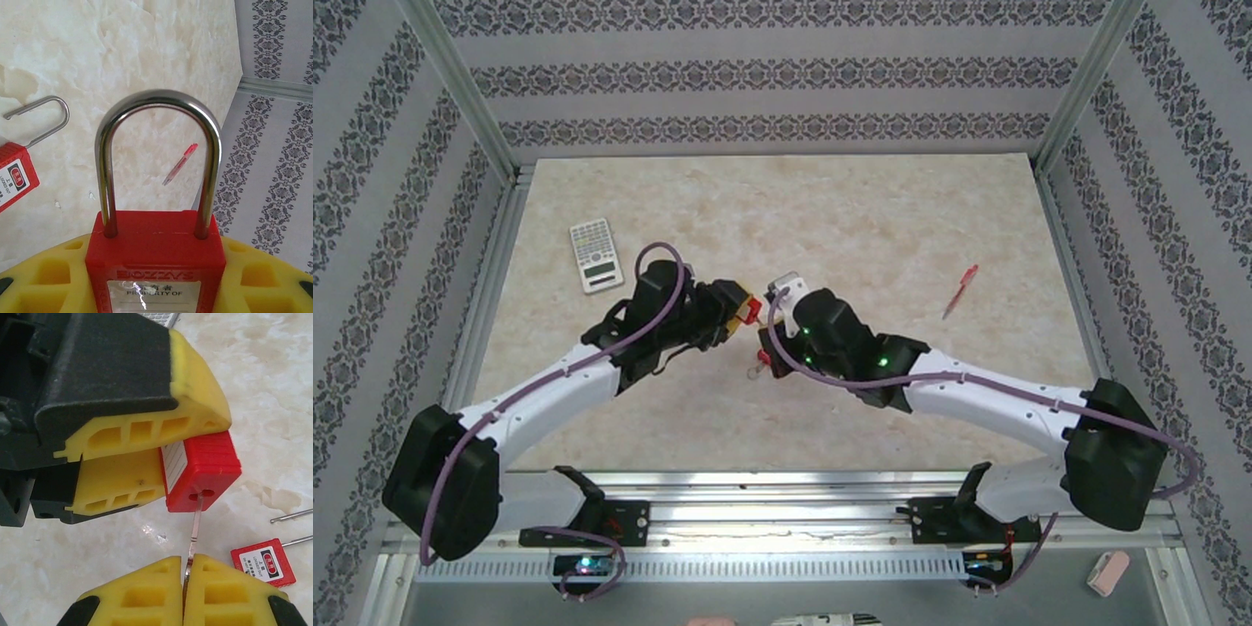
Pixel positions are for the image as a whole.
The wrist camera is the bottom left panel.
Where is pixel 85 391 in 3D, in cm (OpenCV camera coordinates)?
(-1.8, -2.0, 6.6)

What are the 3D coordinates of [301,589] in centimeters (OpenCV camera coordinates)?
(12.6, 10.5, 21.1)

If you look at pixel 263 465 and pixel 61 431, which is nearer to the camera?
pixel 61 431

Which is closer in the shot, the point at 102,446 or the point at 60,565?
the point at 102,446

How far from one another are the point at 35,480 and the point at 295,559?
0.224 metres

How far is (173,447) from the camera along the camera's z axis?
11.0cm

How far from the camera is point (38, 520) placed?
340mm

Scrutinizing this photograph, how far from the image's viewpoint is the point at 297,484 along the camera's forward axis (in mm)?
255

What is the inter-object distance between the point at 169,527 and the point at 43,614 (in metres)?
0.160

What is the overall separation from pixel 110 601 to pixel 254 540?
213 mm

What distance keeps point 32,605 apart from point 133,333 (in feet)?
1.007

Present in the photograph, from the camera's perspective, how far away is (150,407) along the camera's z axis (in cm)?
7.4

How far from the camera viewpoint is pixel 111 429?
83 mm

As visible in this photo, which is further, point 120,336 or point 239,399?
point 239,399

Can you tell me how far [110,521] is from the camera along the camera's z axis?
30.6cm

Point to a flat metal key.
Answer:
[195,522]

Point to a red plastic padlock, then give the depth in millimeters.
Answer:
(202, 470), 90 millimeters

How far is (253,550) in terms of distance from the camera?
8.67 inches

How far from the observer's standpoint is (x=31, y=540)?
1.079ft
